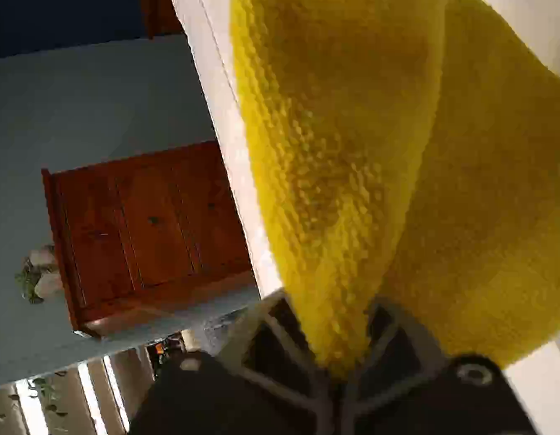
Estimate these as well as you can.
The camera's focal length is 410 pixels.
Query: Which one is more in the foreground, point x=222, y=293 or point x=65, y=56?
Result: Point x=222, y=293.
Query: Which one is more in the foreground, point x=154, y=156 or point x=210, y=9?
Result: Point x=210, y=9.
Query: Which one is more in the foreground, point x=268, y=359 or point x=94, y=168?
Result: Point x=268, y=359.
Query: Measure the straight-line distance from point x=210, y=9 to point x=222, y=293.
Result: 1.32 m.
